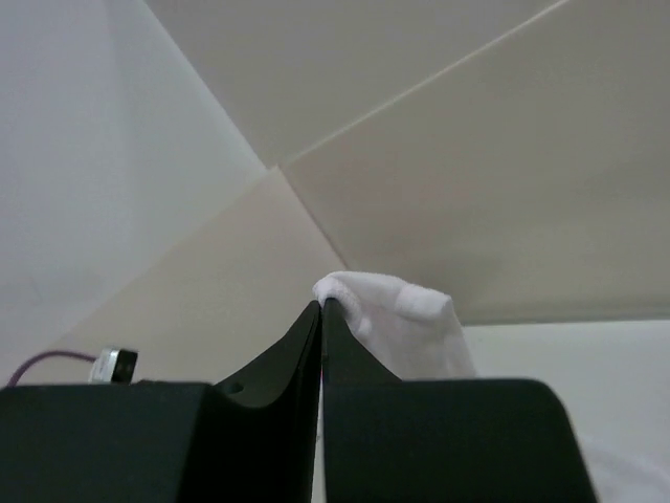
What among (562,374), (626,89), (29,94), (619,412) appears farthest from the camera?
(29,94)

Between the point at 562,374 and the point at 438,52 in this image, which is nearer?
the point at 438,52

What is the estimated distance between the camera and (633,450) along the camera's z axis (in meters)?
0.563

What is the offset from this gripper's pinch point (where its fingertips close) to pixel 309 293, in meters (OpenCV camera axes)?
(-0.068, 0.083, 0.943)

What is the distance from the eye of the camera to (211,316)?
0.905m

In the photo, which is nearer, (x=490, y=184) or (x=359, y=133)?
(x=490, y=184)

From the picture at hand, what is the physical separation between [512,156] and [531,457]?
29.64 inches

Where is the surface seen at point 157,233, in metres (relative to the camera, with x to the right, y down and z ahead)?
(-0.402, -0.050, 0.921)

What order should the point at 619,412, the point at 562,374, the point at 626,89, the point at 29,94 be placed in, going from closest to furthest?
1. the point at 626,89
2. the point at 619,412
3. the point at 562,374
4. the point at 29,94

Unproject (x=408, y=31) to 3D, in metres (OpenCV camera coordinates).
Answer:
(0.119, -0.368, 0.674)

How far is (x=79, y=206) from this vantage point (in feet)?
2.699

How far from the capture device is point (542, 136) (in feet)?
2.139

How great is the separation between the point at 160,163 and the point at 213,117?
0.204 metres

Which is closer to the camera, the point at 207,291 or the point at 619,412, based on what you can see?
the point at 619,412

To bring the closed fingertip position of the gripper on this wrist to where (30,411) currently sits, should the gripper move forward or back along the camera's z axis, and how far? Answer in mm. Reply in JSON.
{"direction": "back", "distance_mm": 116}

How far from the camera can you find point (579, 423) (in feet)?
2.086

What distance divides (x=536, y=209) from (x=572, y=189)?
72mm

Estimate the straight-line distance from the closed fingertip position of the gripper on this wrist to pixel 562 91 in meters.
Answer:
0.615

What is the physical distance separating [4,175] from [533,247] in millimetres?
1005

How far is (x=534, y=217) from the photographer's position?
75.3 cm

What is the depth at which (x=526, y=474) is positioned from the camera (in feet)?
0.096

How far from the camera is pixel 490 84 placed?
645mm

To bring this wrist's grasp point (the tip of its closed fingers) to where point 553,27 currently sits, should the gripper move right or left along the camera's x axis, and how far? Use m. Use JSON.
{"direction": "right", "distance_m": 0.298}

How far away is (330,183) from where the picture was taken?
100.5 centimetres

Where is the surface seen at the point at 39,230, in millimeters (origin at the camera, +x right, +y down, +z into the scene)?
(-564, -48, 772)

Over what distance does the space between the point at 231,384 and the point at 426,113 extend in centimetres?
74.1

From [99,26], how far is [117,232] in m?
0.468
